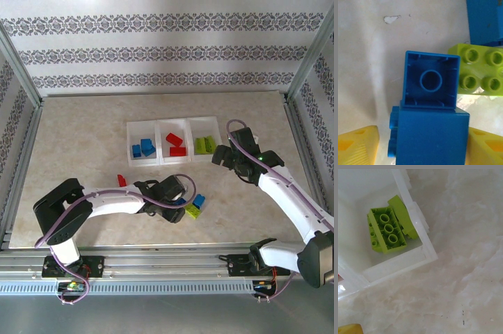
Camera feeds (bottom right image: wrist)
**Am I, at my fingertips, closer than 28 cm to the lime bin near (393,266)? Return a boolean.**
True

